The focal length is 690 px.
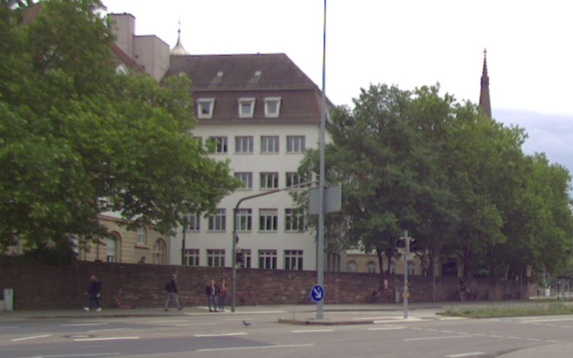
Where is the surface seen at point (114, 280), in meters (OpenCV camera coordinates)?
(-8.59, 5.11, 37.45)

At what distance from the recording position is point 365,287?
5118cm

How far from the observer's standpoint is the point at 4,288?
33.6m

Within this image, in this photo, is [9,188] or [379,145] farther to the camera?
[379,145]

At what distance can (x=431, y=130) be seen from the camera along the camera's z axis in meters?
57.6

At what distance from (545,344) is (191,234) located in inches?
1965

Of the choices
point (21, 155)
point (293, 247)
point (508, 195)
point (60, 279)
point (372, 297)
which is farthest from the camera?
point (293, 247)

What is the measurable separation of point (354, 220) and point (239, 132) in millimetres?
17466

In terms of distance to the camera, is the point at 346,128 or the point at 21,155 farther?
the point at 346,128

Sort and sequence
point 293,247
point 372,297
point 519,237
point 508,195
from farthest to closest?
point 519,237, point 293,247, point 508,195, point 372,297

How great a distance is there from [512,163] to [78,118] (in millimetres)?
36643

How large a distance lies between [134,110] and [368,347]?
24.2 metres

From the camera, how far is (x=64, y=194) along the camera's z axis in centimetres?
3022

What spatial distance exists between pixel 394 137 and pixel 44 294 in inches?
1254

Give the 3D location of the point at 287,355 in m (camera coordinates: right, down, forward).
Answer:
(0.02, 3.27, 13.23)

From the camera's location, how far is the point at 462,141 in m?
57.8

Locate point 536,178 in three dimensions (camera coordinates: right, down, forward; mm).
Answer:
(25121, -307, 67117)

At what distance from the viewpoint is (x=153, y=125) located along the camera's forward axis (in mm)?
33773

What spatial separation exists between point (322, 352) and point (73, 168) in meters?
19.6

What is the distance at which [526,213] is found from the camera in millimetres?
56452

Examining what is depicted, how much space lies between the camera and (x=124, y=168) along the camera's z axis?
32249 millimetres

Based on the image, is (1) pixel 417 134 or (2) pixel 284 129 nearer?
(1) pixel 417 134

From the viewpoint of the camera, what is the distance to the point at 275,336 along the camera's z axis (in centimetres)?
1735
